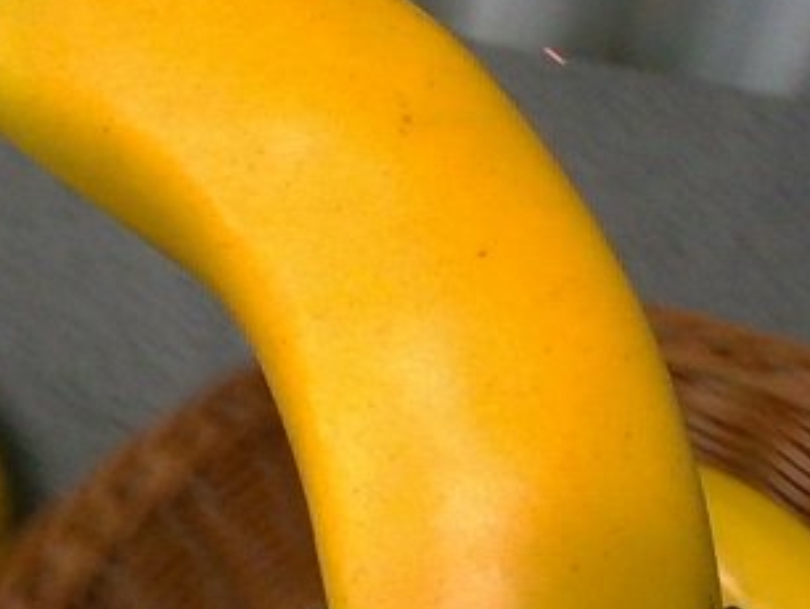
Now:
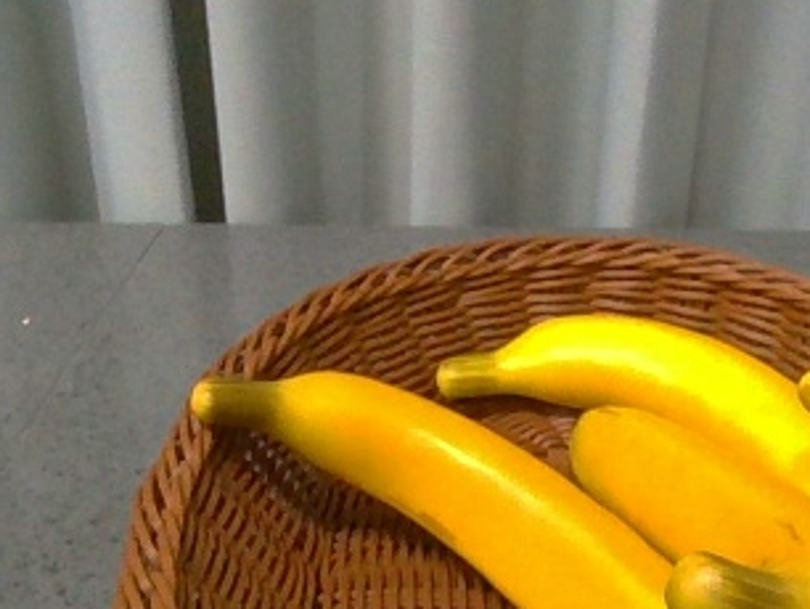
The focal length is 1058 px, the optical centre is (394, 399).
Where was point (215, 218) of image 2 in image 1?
out of view
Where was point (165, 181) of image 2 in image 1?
out of view
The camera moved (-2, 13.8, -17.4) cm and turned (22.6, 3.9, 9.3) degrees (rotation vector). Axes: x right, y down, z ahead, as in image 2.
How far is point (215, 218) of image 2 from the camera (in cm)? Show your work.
Match in image 1: out of view, so can't triangulate
Estimated depth ≈ 66.2 cm
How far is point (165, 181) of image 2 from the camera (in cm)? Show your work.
Match in image 1: out of view, so can't triangulate
Estimated depth ≈ 64.1 cm
